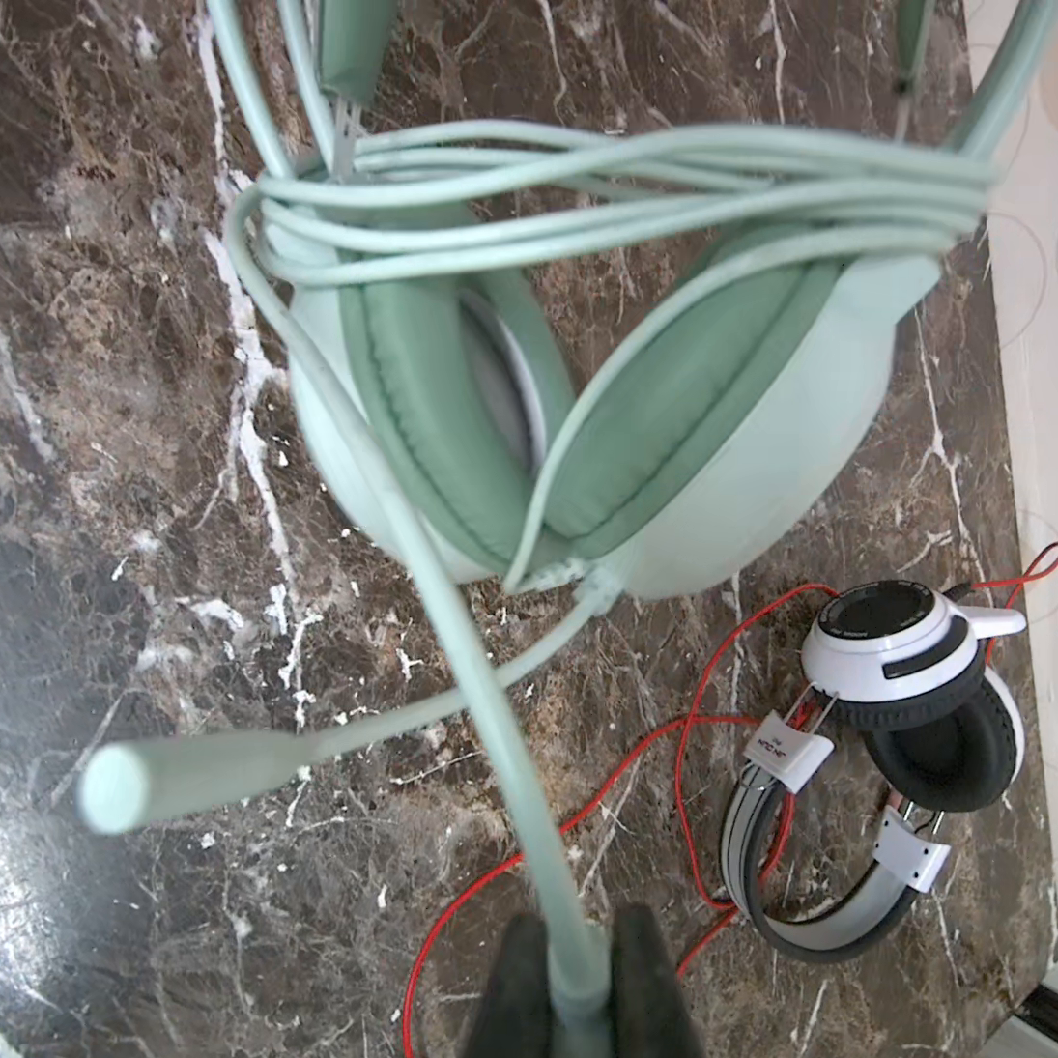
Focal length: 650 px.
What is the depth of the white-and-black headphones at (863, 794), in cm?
38.4
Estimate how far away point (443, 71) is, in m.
0.302
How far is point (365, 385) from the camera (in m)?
0.146
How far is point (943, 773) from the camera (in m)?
0.417
